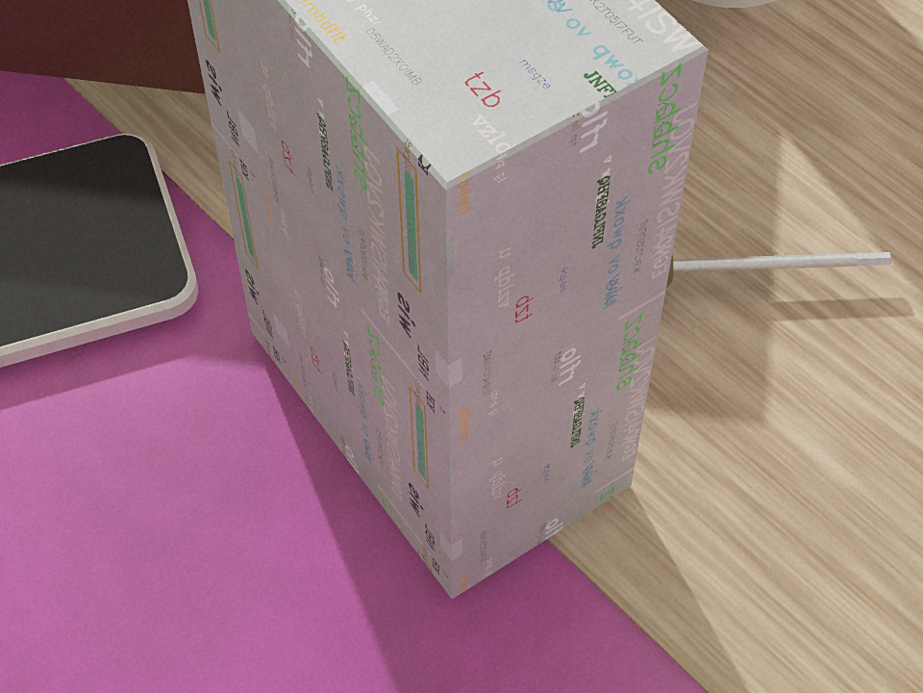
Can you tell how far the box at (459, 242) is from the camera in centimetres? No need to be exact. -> 29 centimeters.
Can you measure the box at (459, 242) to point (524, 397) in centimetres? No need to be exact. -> 7 centimeters.
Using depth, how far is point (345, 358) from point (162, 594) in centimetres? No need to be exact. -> 8 centimeters.
